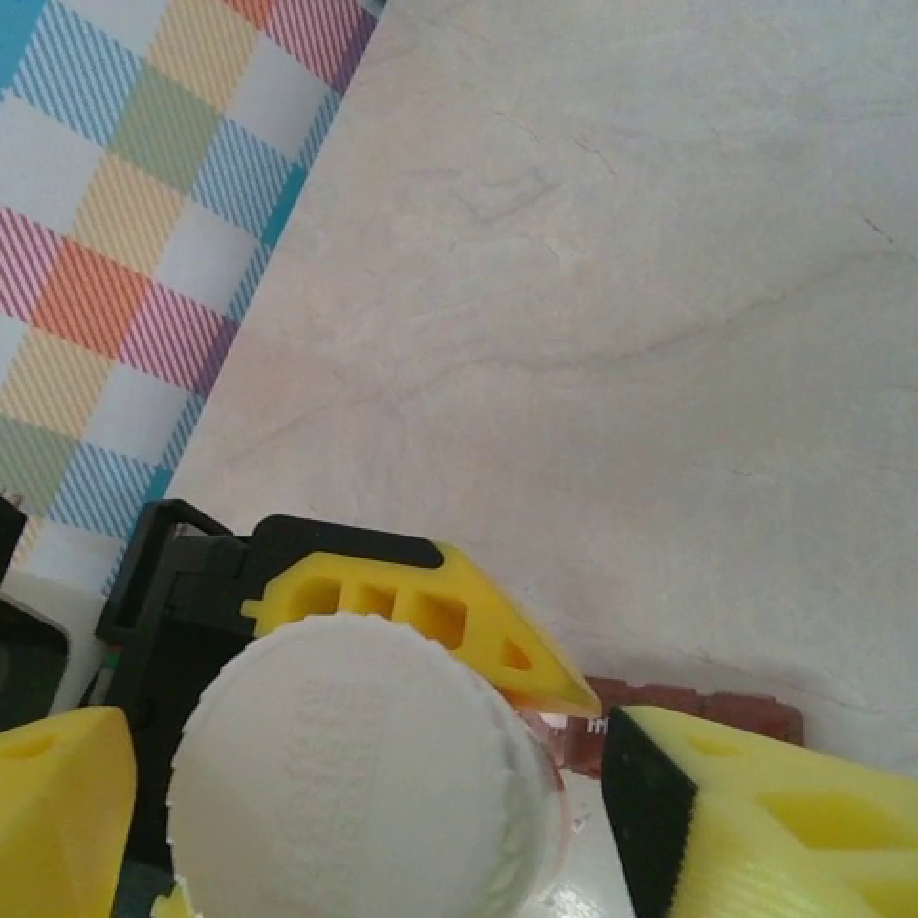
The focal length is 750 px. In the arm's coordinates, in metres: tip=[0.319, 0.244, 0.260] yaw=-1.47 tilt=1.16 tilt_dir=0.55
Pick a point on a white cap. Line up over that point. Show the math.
White cap: at (358, 779)
Spot straight below the gripper: (368, 745)
Gap right in the image ≈ 0.006 m
Gap up in the image ≈ -0.006 m
Image right, in the arm's axes = (cos(yaw), sin(yaw)) = (cos(-1.47), sin(-1.47)) = (0.101, -0.995)
Image up, in the arm's axes = (-sin(yaw), cos(yaw)) = (0.995, 0.101)
Move = gap right × image right + gap up × image up = 0.006 × (0.101, -0.995) + (-0.006) × (0.995, 0.101) = (-0.005, -0.007) m
Goal = tip + move = (0.319, 0.244) + (-0.005, -0.007) = (0.314, 0.237) m
Distance to move = √((-0.005)² + (-0.007)²) = 0.009 m
Already lined up (within 0.02 m)? 0.009 < 0.02, so yes
